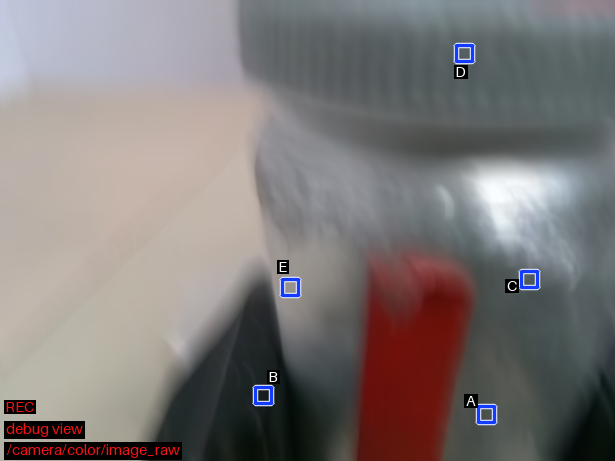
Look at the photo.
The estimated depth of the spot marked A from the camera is 2.3 inches.
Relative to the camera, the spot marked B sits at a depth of 2.4 inches.
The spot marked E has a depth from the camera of 2.4 inches.
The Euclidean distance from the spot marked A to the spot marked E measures 1.0 inches.
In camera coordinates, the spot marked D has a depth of 1.9 inches.
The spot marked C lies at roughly 2.1 inches from the camera.
